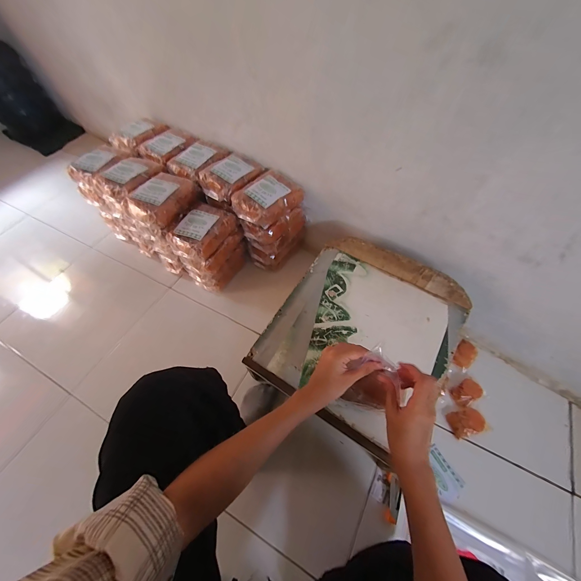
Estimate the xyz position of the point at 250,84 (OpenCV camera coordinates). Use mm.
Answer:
(-98, -510, 649)

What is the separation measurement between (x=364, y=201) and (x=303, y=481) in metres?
0.70

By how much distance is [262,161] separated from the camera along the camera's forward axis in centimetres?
81.2

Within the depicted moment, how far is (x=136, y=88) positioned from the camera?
978 millimetres

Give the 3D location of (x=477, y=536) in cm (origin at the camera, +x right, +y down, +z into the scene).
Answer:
(38.3, 50.5, 53.8)

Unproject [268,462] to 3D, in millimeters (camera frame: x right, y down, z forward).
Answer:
(-54, 418, 636)

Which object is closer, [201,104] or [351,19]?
[351,19]

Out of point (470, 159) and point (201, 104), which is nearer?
point (470, 159)

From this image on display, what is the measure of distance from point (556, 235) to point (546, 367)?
1.407ft

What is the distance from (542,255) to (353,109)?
1.554 ft

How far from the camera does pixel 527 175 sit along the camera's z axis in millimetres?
437

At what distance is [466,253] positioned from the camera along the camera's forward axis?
0.60 m

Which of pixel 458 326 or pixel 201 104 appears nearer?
pixel 458 326

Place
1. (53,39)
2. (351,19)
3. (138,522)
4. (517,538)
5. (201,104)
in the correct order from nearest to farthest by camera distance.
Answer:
(138,522), (351,19), (517,538), (201,104), (53,39)

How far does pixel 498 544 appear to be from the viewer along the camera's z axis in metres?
0.53

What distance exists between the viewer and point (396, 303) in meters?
0.66

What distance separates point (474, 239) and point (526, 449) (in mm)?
545

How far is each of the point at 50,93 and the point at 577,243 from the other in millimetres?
2226

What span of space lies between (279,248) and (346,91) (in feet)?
1.41

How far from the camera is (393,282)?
27.08 inches

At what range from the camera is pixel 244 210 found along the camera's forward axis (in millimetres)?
722

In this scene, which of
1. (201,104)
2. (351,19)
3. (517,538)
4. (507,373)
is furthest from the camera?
(201,104)

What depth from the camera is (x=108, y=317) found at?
3.440 ft
